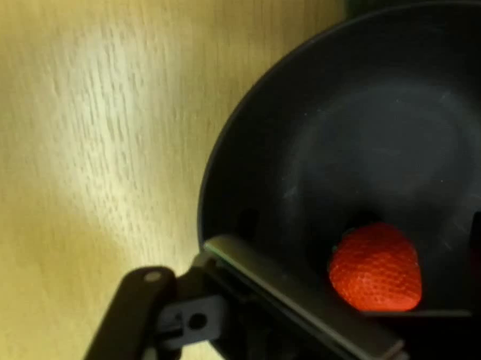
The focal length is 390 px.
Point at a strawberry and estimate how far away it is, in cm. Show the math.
Position in the image: (375, 276)
Opposite edges: (328, 270), (418, 265)
Size in pixels = sqrt((418 - 328)^2 + (270 - 265)^2) = 90 px
True size ≈ 4.3 cm
Distance from the camera = focal length * true size / size in pixels = 390 * 4.3 / 90 = 18.6 cm
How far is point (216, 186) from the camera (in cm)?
14.8
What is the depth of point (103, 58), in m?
0.188
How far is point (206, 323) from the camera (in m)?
0.112
